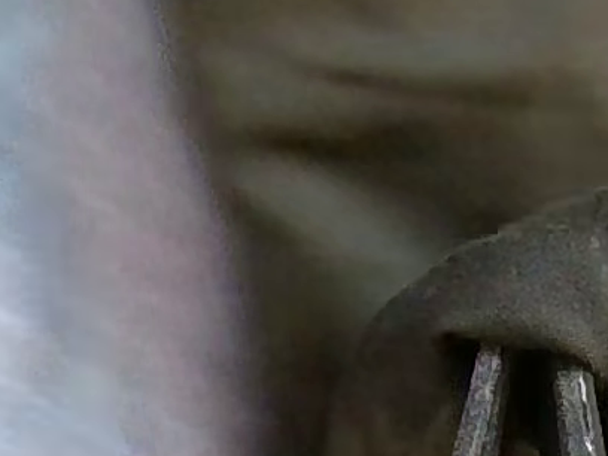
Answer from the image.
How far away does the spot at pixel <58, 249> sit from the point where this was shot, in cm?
13.1
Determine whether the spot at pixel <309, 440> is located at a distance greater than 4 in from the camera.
Yes.
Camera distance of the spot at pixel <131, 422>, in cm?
13.7
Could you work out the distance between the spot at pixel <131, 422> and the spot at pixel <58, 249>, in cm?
2.5
